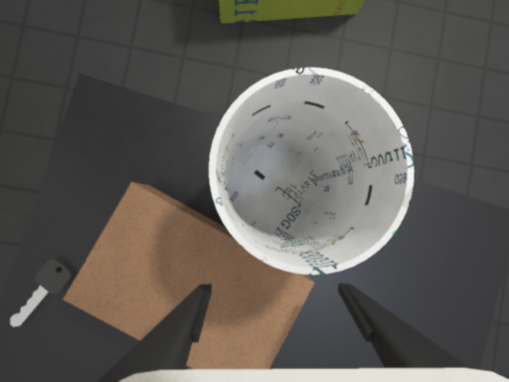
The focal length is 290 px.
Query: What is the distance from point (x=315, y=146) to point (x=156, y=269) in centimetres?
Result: Approx. 11.6 centimetres
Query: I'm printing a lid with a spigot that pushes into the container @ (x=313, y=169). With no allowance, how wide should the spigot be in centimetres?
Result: Approx. 6.4 centimetres
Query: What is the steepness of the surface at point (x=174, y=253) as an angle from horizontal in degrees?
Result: Approx. 0°
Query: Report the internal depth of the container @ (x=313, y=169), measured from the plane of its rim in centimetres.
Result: Approx. 10.7 centimetres
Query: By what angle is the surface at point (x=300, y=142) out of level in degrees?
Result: Approx. 89°
